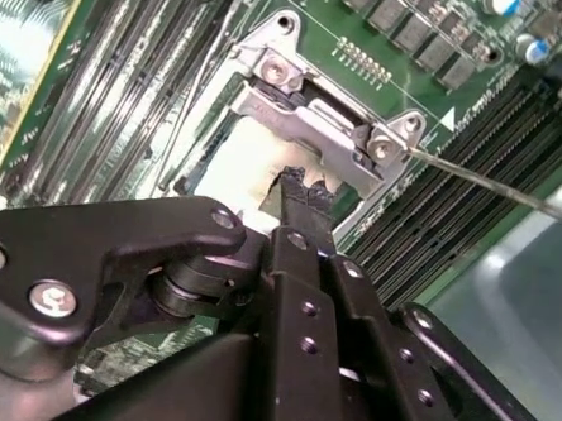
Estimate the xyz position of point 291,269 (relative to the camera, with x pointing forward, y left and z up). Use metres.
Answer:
(0.106, -0.002, -0.013)

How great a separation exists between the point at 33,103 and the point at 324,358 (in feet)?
0.369

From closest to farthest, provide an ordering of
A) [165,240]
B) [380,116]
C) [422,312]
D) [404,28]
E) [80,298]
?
1. [80,298]
2. [165,240]
3. [422,312]
4. [404,28]
5. [380,116]

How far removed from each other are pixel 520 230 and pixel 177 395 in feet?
0.571

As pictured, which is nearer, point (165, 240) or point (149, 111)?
point (165, 240)

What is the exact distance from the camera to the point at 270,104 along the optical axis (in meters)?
0.161

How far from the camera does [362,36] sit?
0.545 feet

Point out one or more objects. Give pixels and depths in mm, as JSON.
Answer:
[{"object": "cover", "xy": [322, 119], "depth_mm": 164}, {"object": "cpu", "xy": [228, 183], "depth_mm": 180}, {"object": "thin locking lever", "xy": [486, 183], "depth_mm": 142}]

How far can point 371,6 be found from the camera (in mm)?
160

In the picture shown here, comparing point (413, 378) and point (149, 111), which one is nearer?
point (413, 378)

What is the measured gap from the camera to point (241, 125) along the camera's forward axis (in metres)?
0.170

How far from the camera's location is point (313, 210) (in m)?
0.149

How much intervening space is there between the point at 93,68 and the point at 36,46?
0.020m

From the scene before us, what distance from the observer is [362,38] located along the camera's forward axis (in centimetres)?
16.7

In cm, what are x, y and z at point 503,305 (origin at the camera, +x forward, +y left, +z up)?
(19.1, -8.3, -3.6)

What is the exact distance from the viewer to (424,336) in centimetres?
11.2

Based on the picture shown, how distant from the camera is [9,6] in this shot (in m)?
0.156

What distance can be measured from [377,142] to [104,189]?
0.329ft
